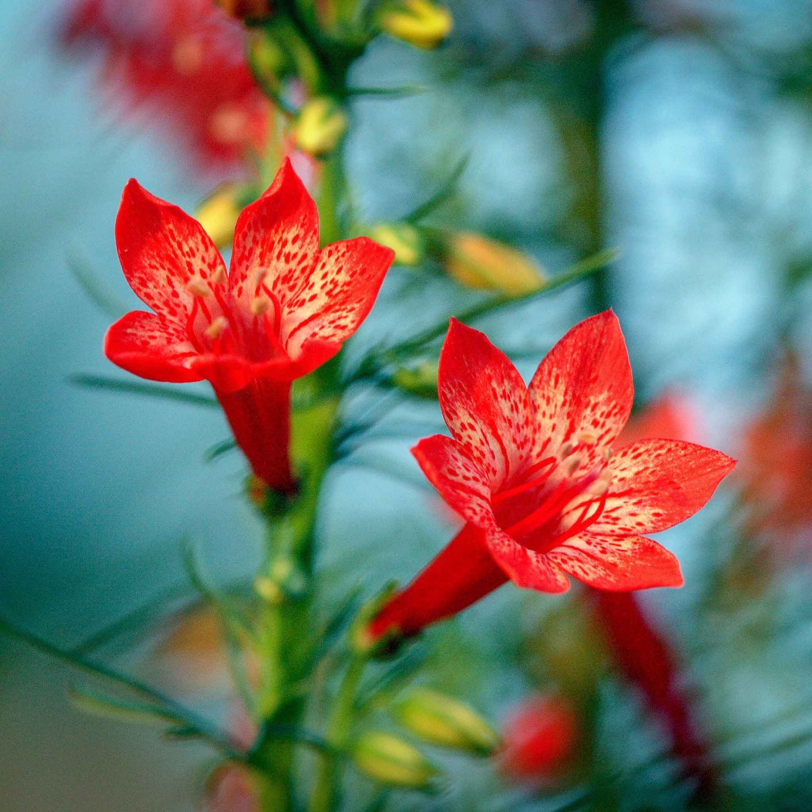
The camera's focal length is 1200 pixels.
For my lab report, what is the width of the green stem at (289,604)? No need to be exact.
4 millimetres
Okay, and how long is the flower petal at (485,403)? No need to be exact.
11 millimetres
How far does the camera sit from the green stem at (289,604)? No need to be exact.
101 millimetres
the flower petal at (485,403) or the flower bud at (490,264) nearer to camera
the flower petal
